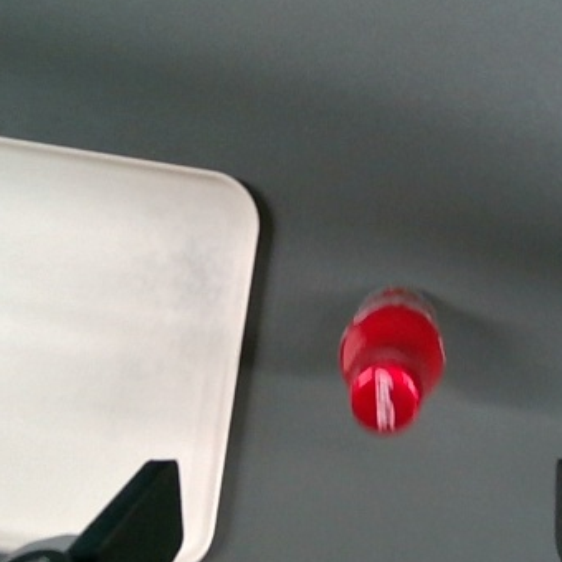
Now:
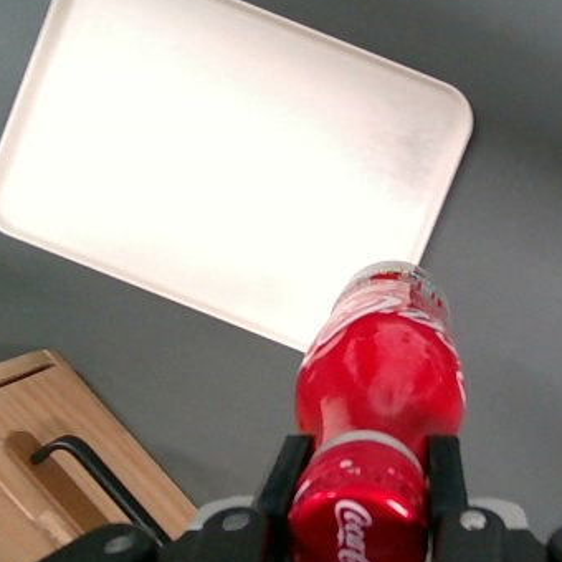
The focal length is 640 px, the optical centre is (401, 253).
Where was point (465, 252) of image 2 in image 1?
[296, 385]
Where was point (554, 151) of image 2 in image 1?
[384, 225]
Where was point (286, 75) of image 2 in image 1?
[5, 205]
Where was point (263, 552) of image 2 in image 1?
on the gripper
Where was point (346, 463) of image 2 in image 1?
moved
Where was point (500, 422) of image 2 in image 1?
out of view
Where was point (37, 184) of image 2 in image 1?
out of view
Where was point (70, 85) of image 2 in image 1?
out of view
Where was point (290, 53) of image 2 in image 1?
[3, 175]
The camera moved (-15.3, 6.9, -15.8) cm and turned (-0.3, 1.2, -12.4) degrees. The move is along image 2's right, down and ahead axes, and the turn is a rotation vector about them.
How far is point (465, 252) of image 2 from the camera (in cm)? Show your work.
In image 1: (296, 385)
Lens distortion: small
With the camera's turn undone = (296, 385) rotated by (0.3, -1.2, 12.4) degrees = (257, 355)
Disparity in x = 257 - 465 = -208 px
Pixels from centre = 257 - 401 = -144 px
Depth = (focal length · move right - pixels from centre · move ahead) / disparity = (640 · (-15.3) - (-144) · (-15.8)) / (-208) = (-9792 - 2275.2) / (-208) = -12067.2 / (-208) = 58.0 cm
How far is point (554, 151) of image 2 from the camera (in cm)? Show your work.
In image 1: (384, 225)
Lens distortion: small
With the camera's turn undone = (384, 225) rotated by (0.3, -1.2, 12.4) degrees = (377, 217)
Disparity in x = 377 - 554 = -177 px
Pixels from centre = 377 - 401 = -24 px
Depth = (focal length · move right - pixels from centre · move ahead) / disparity = (640 · (-15.3) - (-24) · (-15.8)) / (-177) = (-9792 - 379.2) / (-177) = -10171.2 / (-177) = 57.5 cm
